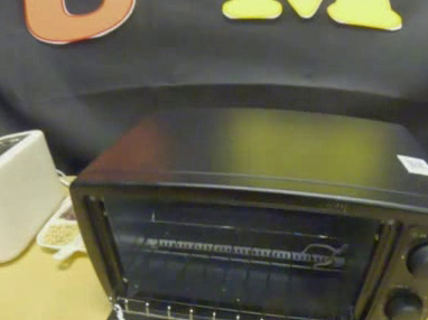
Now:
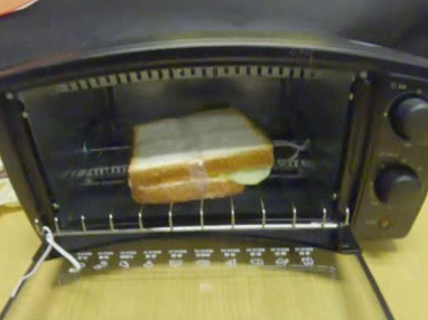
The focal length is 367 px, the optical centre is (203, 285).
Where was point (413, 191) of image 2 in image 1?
[416, 316]
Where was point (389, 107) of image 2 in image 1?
[407, 252]
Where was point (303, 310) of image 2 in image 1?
out of view
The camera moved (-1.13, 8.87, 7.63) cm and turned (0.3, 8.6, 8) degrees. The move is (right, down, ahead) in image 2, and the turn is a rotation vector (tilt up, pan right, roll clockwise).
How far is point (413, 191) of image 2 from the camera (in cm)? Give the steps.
Match in image 1: (416, 316)
Lens distortion: too large to triangulate
Depth by eye ≈ 23.2 cm
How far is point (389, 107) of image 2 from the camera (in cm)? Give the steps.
Match in image 1: (407, 252)
Lens distortion: too large to triangulate
Depth by eye ≈ 19.2 cm
